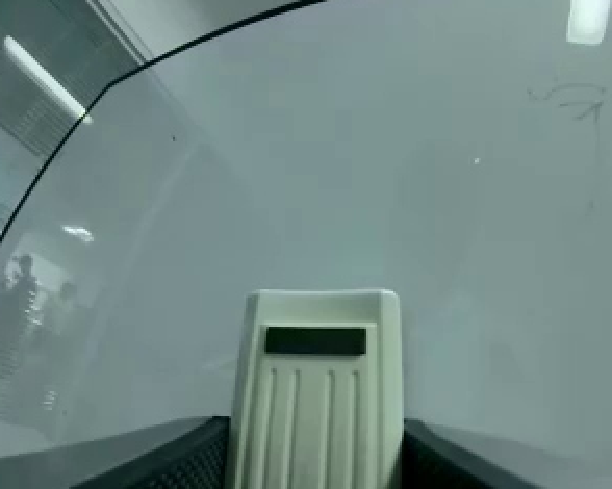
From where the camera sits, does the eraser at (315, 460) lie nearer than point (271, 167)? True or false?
true
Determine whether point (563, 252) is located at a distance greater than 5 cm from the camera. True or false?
true
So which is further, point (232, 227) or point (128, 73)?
point (128, 73)
